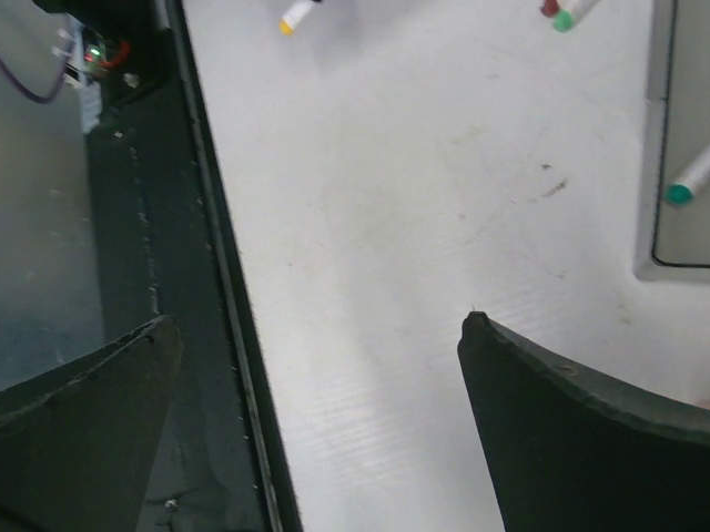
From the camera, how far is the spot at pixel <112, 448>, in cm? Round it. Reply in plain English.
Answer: The distance between the lens and the spot at pixel <112, 448> is 10 cm.
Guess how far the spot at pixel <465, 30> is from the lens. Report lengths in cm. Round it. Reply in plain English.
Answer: The camera sees the spot at pixel <465, 30> at a depth of 36 cm.
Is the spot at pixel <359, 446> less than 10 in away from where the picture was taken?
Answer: no
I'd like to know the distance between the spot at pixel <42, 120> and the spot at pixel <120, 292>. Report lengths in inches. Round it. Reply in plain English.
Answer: The spot at pixel <120, 292> lies at a distance from the spot at pixel <42, 120> of about 10 in.
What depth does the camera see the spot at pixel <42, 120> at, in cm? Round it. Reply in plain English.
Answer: Along the camera's viewing axis, the spot at pixel <42, 120> is 52 cm out.
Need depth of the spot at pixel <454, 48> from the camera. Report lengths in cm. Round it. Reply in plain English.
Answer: Seen from the camera, the spot at pixel <454, 48> lies at a depth of 36 cm.
